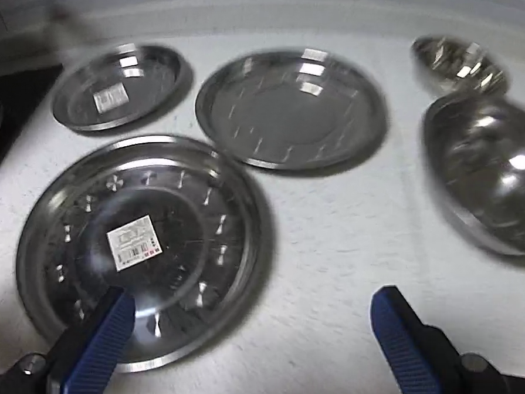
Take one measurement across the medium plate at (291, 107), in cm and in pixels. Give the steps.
Real size ≈ 19.1 cm
Edges: (195, 111), (387, 111)
Apparent size = 387 - 195 = 192 px
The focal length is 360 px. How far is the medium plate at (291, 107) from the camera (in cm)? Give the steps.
Distance = focal length × real size / apparent size = 360 × 19.1 / 192 = 35.8 cm
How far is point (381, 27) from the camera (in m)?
0.44
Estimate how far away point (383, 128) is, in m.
0.34
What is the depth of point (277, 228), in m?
0.28
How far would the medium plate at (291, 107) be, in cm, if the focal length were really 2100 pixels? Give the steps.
Distance = focal length × real size / apparent size = 2100 × 19.1 / 192 = 208.9 cm
